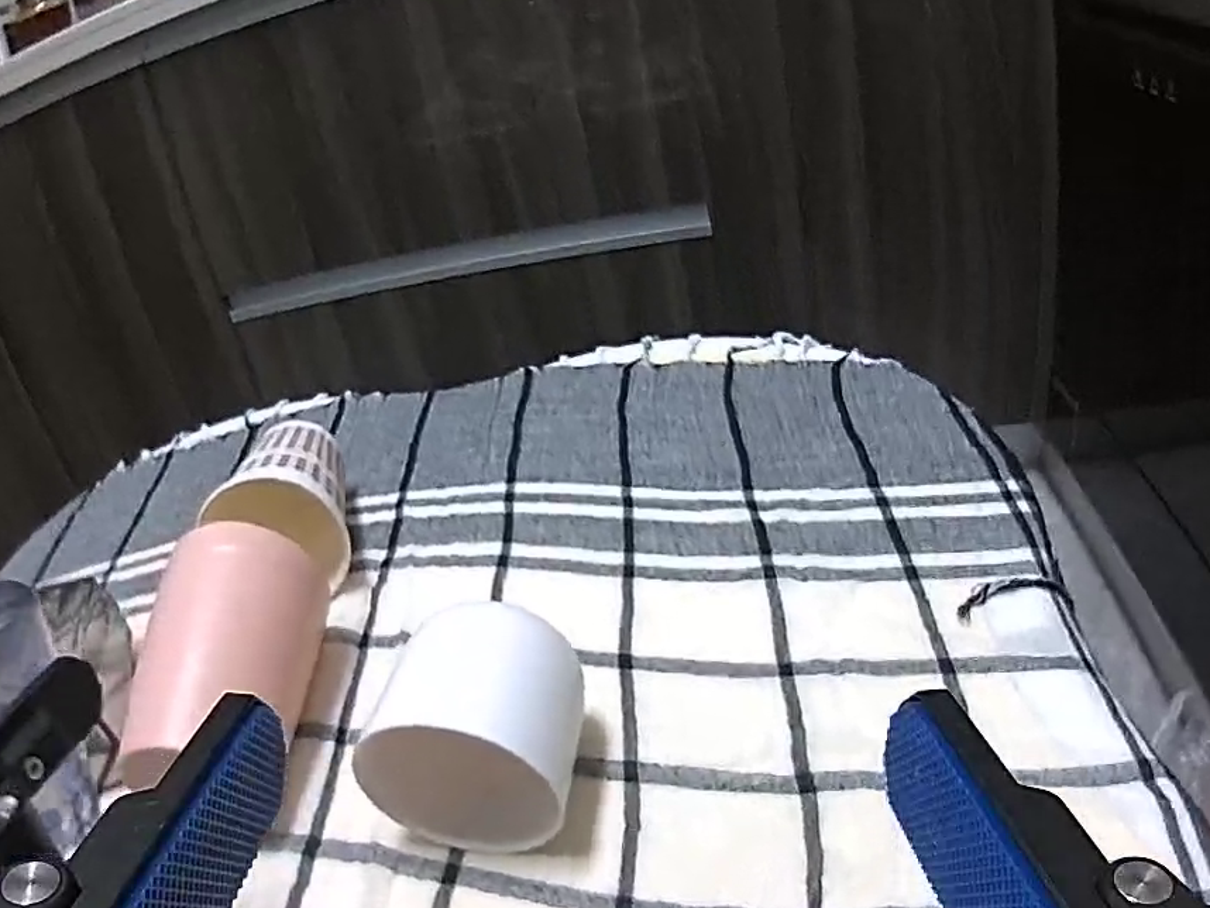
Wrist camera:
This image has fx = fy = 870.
- If the arm carries something sideways from the pink cup at pixel x=237, y=616 to the short white cup at pixel x=466, y=756, which direction does it move across the picture, right or left?
A) left B) right
- B)
- Would taping a card over the right half of the image leave the pink cup at pixel x=237, y=616 mostly uncovered?
A) no B) yes
- B)
